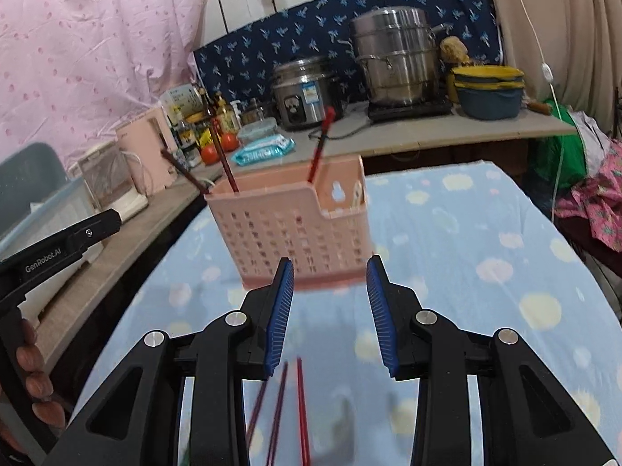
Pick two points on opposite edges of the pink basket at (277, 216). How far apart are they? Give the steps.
Actual span ≈ 15.7 cm
Edges: (281, 165), (302, 287)
Span in pixels = √((302 - 281)² + (287 - 165)²) = 124 px
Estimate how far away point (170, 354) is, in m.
0.060
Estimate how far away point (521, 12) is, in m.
0.714
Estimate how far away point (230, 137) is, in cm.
100.9
